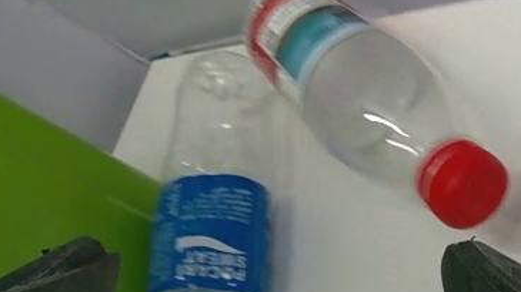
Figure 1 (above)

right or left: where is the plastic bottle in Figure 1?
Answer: right
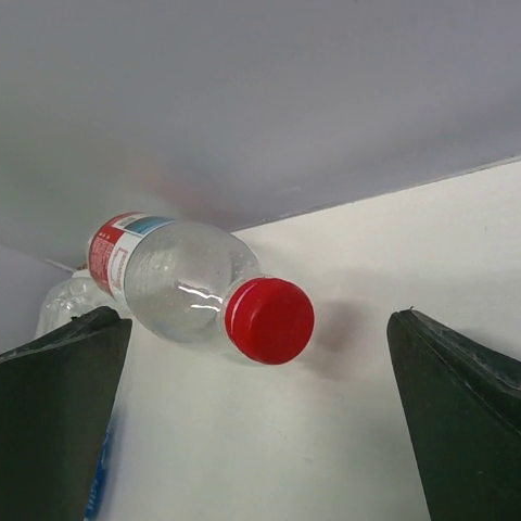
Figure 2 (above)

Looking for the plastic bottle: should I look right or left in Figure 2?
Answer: left
